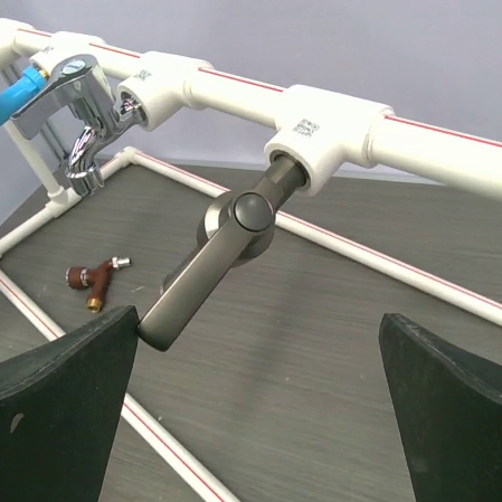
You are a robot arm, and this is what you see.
Nudging the chrome faucet so it sits further from the image's vertical centre line means moving it which way, left or right?
(A) right (B) left

(B)

If this photo were flipped vertically, would the chrome faucet appear on the right or left side of the gripper?
(A) right (B) left

(B)

